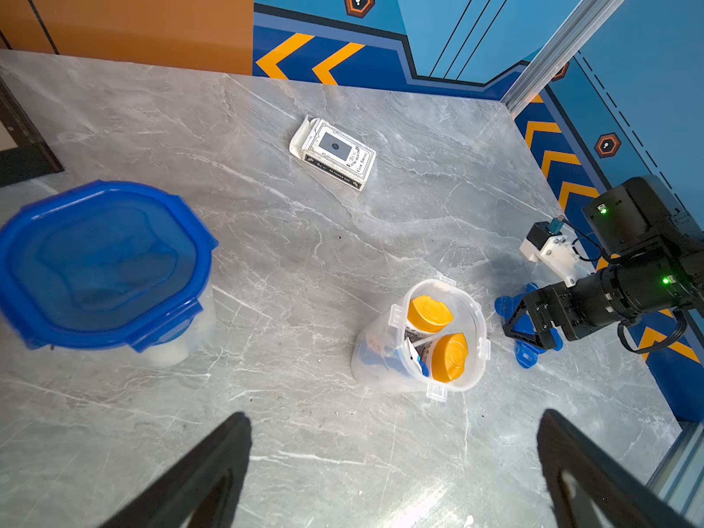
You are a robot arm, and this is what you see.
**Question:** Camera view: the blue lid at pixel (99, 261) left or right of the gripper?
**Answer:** Left, judging by the image.

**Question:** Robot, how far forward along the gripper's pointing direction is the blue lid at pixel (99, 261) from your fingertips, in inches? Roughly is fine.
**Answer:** That'd be 3 in.

